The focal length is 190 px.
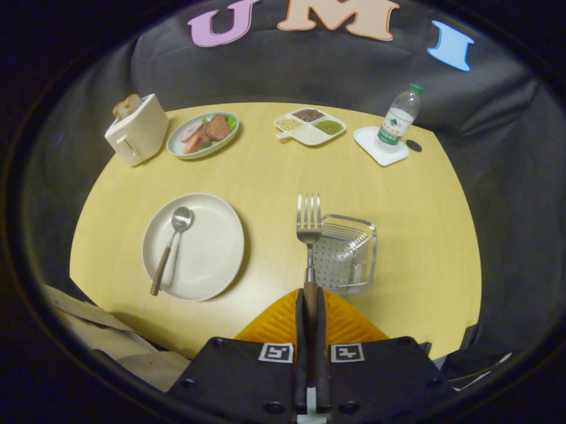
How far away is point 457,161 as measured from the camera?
19.05 inches

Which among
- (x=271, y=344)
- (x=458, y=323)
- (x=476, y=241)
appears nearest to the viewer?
(x=271, y=344)

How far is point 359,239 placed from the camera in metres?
0.293

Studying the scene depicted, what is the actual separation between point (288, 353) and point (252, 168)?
409 millimetres

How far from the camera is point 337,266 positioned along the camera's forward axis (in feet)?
0.972

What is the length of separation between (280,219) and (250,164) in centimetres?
17.0

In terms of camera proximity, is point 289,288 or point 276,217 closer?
point 289,288

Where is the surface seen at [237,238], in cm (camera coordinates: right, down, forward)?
(-8.0, 5.1, 32.5)

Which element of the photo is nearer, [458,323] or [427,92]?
[458,323]

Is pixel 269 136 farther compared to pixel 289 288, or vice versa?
pixel 269 136

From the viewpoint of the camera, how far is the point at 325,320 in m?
0.092

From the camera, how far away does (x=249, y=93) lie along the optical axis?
0.579 m

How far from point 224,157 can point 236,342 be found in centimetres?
45.0

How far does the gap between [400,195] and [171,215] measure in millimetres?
487

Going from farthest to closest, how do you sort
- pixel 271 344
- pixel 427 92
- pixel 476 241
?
pixel 427 92
pixel 476 241
pixel 271 344

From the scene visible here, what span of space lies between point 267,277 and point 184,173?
0.343m

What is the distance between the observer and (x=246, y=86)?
0.545 metres

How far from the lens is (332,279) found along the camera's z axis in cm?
28.7

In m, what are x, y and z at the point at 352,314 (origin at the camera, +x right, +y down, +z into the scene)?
(0.040, 0.071, 0.095)

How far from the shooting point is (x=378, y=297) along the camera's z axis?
27.7 centimetres

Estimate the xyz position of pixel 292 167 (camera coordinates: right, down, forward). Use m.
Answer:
(0.018, -0.112, 0.414)

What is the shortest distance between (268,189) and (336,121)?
0.314 meters

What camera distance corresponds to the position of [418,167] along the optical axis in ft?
1.322
